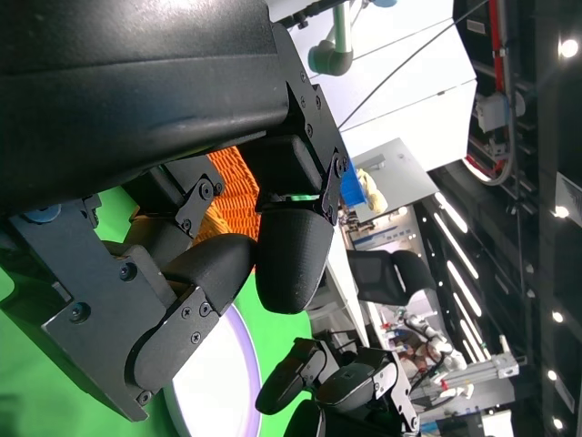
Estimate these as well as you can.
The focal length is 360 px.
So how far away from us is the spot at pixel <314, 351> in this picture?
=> 31.2 centimeters
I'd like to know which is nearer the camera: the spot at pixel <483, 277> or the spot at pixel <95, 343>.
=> the spot at pixel <95, 343>
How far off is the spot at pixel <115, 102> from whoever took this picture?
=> 6.6 centimeters
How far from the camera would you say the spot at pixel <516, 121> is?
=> 336.2 centimeters
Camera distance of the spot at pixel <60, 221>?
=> 7.9 centimeters
